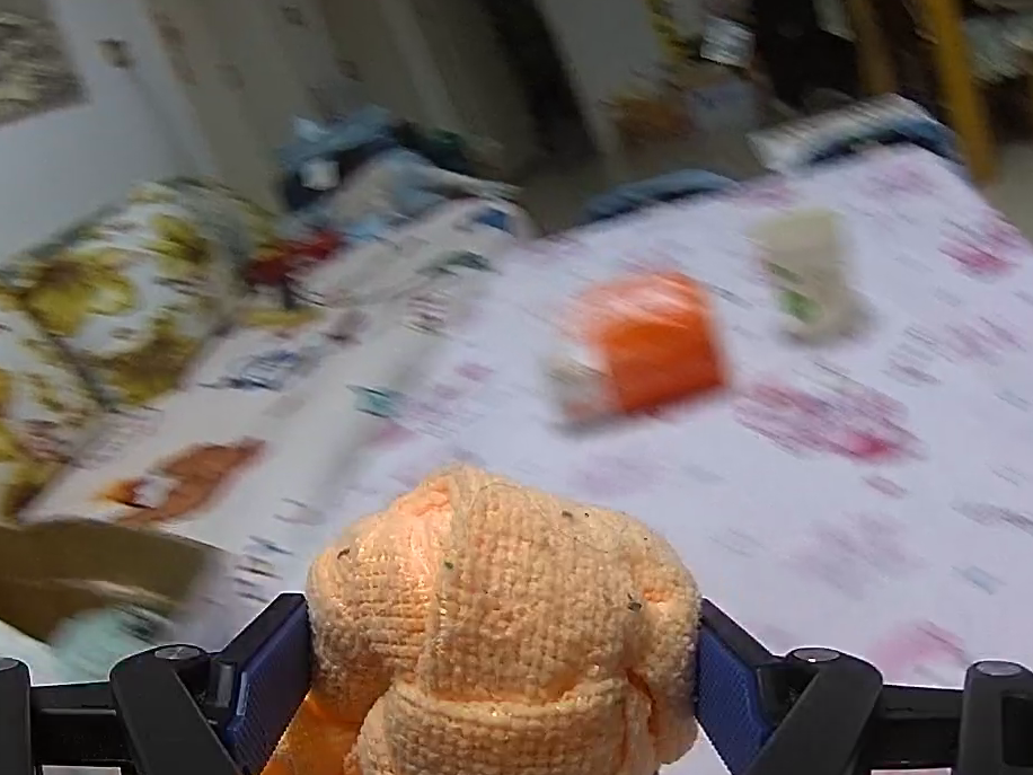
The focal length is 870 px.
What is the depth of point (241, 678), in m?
0.109
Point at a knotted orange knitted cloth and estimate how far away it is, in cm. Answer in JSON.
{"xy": [505, 635], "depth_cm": 11.5}
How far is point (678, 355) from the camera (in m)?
0.497
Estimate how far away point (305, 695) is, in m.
0.124
